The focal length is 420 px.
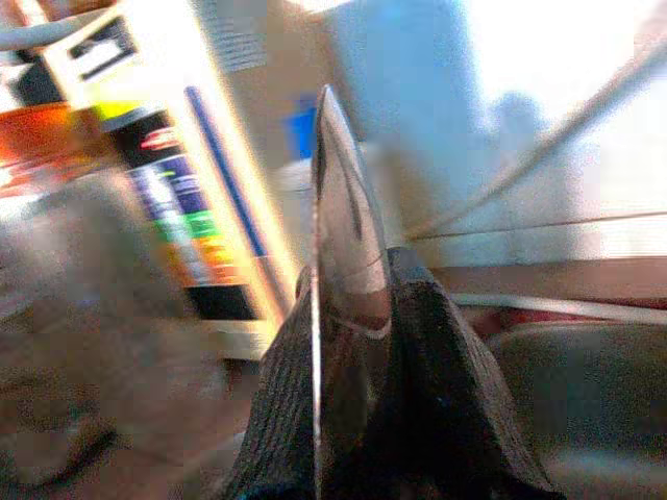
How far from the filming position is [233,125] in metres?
0.25

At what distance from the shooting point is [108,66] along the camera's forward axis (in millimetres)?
267

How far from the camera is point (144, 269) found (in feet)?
0.97

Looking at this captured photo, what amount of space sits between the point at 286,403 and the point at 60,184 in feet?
0.83

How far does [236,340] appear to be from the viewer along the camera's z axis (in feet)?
1.11

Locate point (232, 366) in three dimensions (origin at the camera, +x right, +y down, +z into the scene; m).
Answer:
(-0.081, 0.097, 0.339)

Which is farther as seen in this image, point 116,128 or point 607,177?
point 607,177

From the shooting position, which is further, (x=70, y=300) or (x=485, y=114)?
(x=485, y=114)

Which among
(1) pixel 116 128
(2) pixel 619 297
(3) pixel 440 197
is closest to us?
(1) pixel 116 128

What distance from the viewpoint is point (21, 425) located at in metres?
0.28

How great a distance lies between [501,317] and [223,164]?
25.1 cm

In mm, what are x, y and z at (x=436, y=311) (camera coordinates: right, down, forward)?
(17, 11, 69)

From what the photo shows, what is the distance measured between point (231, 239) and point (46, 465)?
7.88 inches

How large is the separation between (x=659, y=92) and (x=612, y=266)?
0.467 feet

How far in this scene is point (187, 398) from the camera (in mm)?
323

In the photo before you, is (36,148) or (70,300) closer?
(36,148)

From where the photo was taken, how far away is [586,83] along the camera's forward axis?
0.32 meters

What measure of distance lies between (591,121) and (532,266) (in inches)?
5.40

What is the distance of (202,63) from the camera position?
0.24 m

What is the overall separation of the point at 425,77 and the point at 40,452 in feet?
1.35

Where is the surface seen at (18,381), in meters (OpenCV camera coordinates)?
(-0.204, 0.088, 0.273)

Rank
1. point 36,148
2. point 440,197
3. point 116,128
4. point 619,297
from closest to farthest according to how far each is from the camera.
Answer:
1. point 36,148
2. point 116,128
3. point 619,297
4. point 440,197

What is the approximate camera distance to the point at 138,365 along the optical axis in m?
0.33
